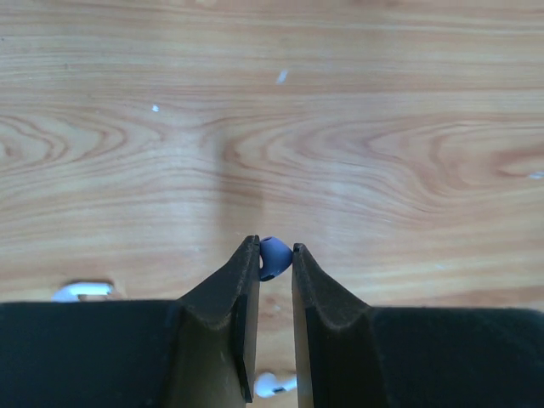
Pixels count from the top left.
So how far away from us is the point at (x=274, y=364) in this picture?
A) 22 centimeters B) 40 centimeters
A
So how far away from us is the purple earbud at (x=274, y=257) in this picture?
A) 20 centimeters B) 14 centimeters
B
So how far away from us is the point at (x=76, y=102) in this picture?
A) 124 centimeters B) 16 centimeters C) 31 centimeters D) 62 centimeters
B
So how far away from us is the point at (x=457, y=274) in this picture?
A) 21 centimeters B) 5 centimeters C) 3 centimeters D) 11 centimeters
A
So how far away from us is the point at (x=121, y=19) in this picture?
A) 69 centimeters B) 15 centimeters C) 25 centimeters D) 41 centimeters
B
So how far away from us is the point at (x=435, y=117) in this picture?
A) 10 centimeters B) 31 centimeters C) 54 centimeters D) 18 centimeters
D
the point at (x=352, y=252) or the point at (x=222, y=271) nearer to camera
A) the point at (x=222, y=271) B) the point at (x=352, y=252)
A
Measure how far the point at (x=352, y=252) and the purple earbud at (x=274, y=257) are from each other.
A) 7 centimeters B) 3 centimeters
A
